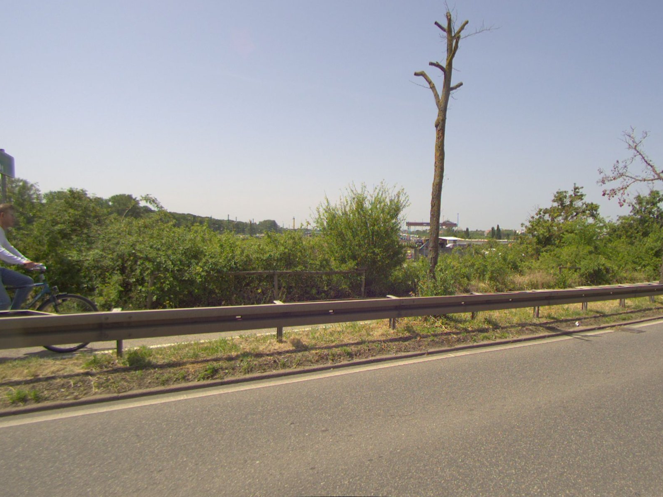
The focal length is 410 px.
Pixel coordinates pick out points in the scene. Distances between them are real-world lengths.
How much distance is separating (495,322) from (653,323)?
4484 mm

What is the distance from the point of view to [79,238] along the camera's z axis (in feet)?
26.0

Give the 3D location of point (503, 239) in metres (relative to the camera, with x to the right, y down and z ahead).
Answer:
(7.22, -0.38, 16.90)

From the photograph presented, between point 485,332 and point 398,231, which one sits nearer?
point 485,332

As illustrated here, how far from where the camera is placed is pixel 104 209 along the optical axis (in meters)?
8.91

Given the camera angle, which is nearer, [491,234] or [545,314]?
[545,314]

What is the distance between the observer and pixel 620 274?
19.9 metres

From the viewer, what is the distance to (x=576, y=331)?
788cm

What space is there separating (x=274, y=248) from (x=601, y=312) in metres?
7.74

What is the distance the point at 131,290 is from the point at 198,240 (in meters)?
1.83

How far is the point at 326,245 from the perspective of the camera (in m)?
10.4

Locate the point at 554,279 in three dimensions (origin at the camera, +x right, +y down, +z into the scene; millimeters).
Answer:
(8637, 1174, 15519)

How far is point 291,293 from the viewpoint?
30.5 ft

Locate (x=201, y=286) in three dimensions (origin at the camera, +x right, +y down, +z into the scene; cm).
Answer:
(-268, 75, 852)

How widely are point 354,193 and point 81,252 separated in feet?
20.0

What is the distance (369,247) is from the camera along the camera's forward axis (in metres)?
10.5

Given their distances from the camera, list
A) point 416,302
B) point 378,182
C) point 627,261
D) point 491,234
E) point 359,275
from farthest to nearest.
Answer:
1. point 627,261
2. point 491,234
3. point 378,182
4. point 359,275
5. point 416,302

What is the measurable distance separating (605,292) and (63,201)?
12139 mm

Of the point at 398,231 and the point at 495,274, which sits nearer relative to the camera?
the point at 398,231

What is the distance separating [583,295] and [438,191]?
4.57 m

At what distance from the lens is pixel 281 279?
361 inches

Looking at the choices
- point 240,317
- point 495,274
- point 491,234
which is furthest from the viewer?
point 491,234

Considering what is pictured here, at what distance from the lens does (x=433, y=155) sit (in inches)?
296
